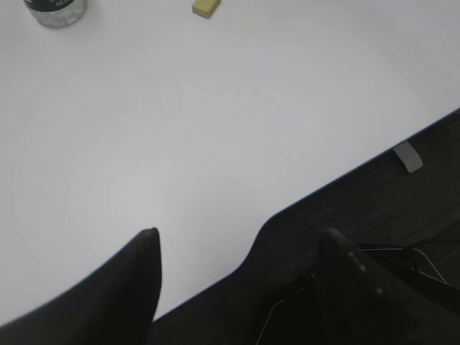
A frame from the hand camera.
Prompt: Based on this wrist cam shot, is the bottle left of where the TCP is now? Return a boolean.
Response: true

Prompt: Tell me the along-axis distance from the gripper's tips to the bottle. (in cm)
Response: 30.5 cm

